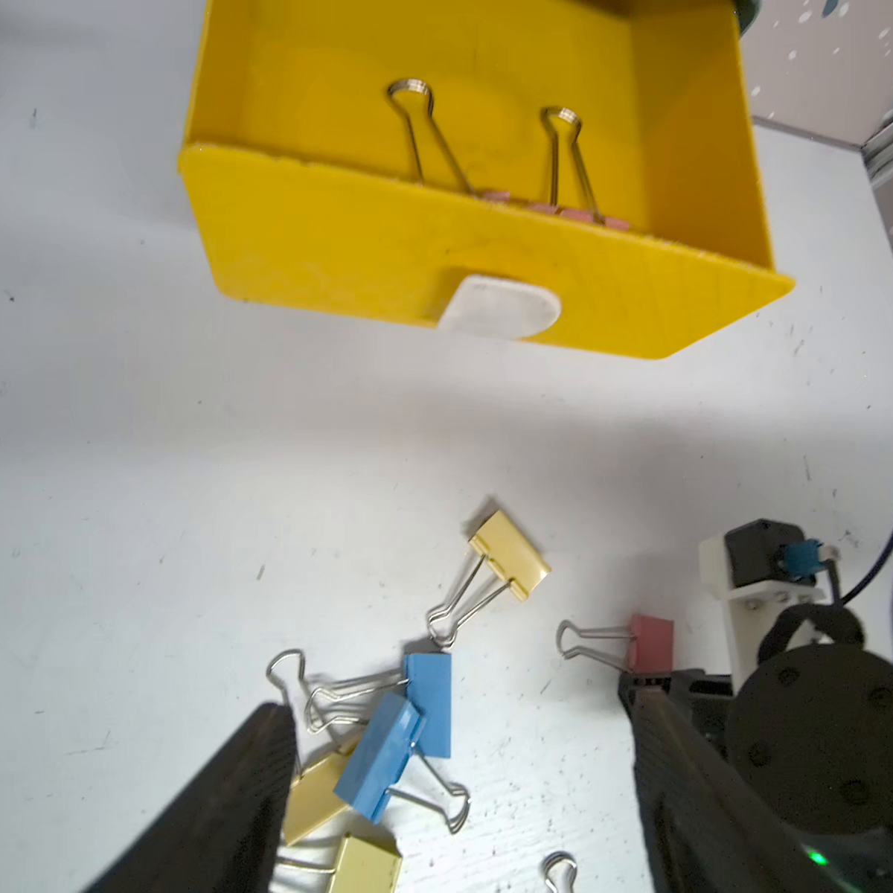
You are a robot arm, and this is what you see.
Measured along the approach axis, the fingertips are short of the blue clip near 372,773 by 4 in.
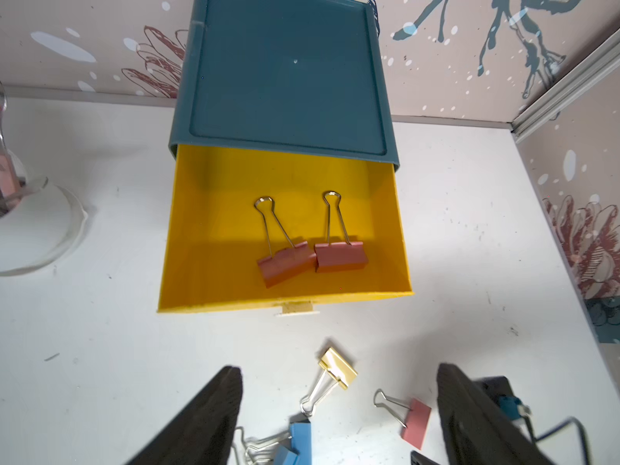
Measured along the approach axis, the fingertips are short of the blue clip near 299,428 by 5 in.
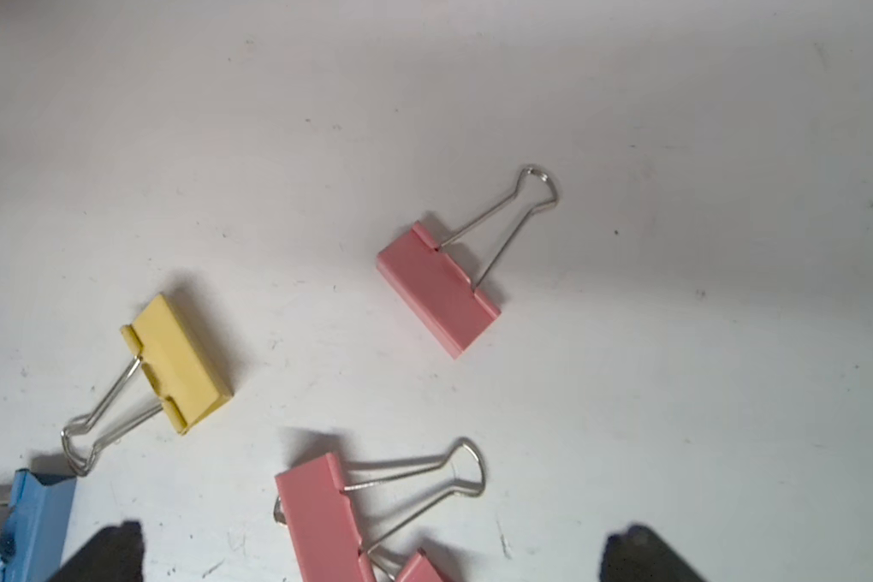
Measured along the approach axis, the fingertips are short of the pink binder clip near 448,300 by 6 in.
